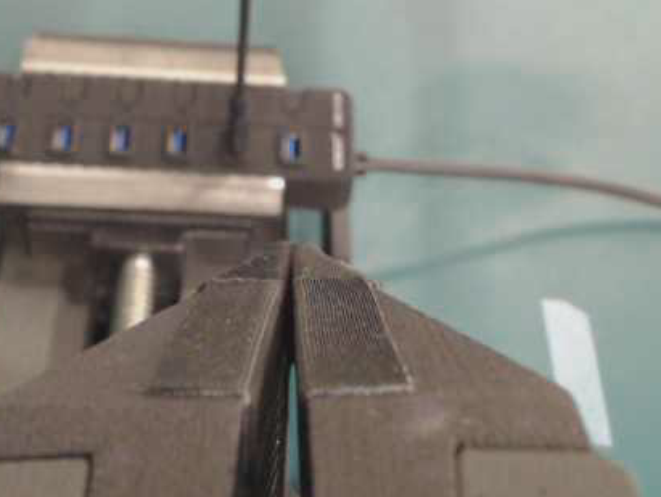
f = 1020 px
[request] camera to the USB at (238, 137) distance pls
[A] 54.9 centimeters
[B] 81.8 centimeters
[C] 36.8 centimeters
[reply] C
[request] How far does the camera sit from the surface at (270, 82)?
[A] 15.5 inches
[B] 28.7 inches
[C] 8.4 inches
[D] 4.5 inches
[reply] A
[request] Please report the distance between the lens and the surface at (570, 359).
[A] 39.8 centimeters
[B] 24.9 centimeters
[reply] A
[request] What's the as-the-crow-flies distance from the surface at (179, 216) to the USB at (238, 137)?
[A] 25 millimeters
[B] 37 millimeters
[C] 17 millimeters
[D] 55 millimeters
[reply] B
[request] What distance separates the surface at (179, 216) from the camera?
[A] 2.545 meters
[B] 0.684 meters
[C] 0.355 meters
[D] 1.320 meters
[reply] C
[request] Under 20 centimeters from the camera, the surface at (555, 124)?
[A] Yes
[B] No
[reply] B
